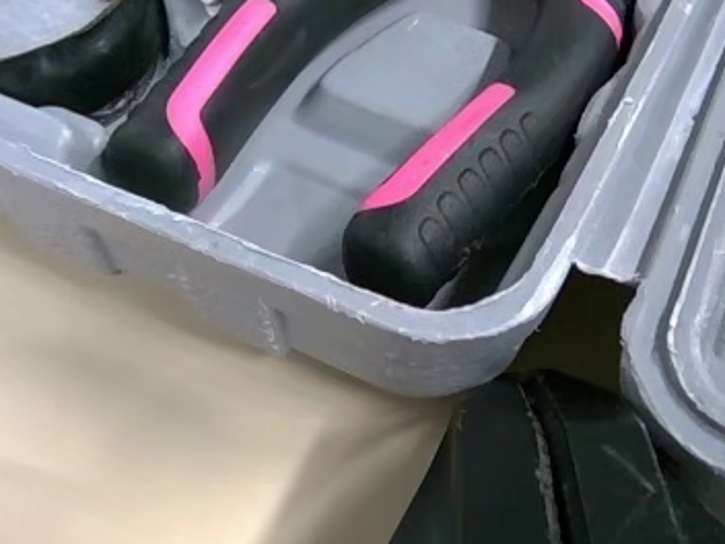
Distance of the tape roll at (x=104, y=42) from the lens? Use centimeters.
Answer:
11.5 cm
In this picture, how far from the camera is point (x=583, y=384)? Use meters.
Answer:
0.082 m
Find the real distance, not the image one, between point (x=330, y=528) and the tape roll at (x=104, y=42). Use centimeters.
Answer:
7.1 cm
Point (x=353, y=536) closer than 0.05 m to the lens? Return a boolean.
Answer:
false
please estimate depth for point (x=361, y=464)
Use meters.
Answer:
0.098 m
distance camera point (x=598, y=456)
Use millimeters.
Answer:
69 mm
